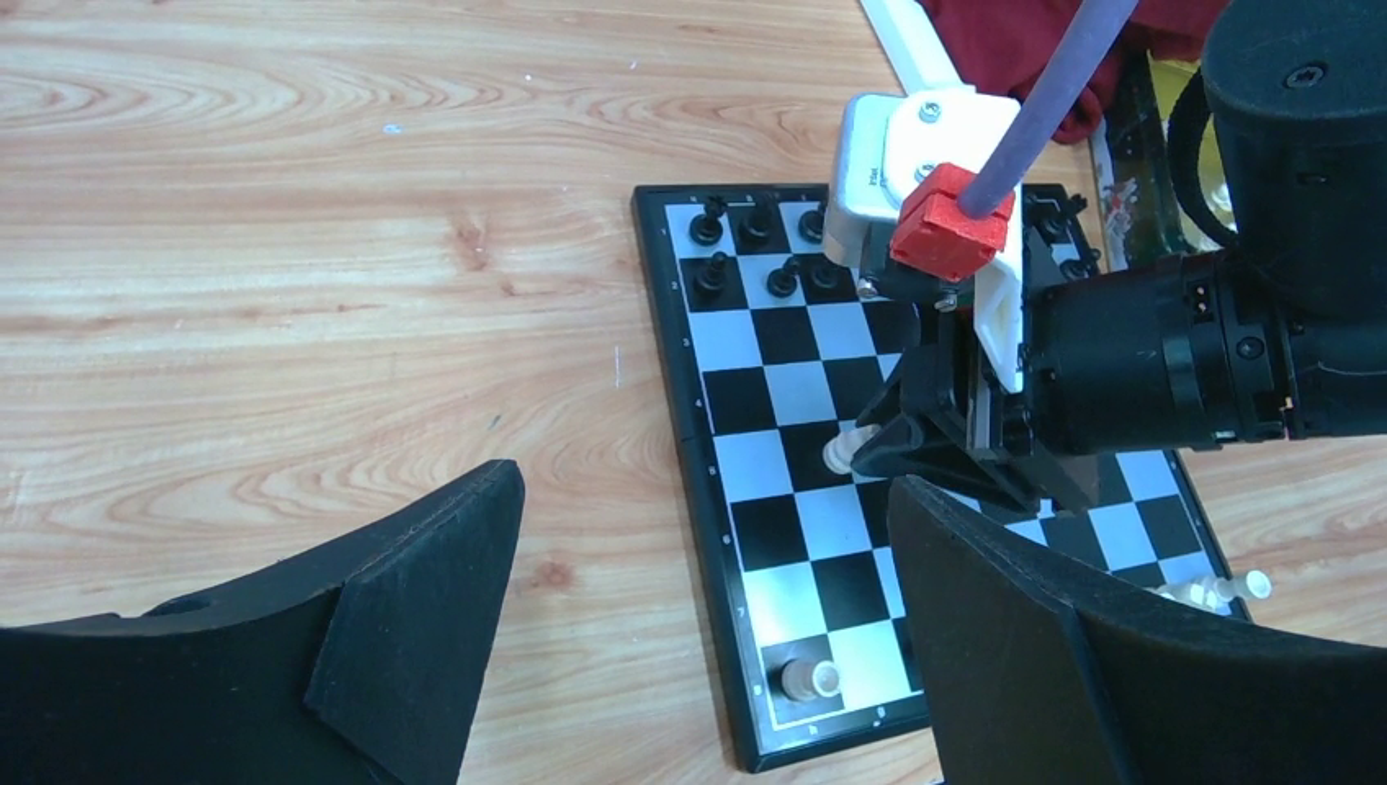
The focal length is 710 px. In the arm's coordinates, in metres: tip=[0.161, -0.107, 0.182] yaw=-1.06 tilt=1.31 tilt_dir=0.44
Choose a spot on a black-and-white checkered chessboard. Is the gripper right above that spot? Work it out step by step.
Black-and-white checkered chessboard: pixel (777, 360)
Going straight down, the gripper lands at: (609, 606)
Offset right in the image: about 0.071 m
Offset up in the image: about 0.119 m
Image right, in the arm's axes = (cos(yaw), sin(yaw)) = (cos(-1.06), sin(-1.06)) = (0.489, -0.872)
Image up, in the arm's axes = (-sin(yaw), cos(yaw)) = (0.872, 0.489)
Move = offset right * image right + offset up * image up = 0.071 * (0.489, -0.872) + 0.119 * (0.872, 0.489) = (0.138, -0.004) m
Target = tip + move = (0.161, -0.107) + (0.138, -0.004) = (0.299, -0.111) m
Distance to move = sqrt(0.138^2 + (-0.004)^2) = 0.138 m
Lined up (within 0.02 m)? 0.138 >= 0.02, so no
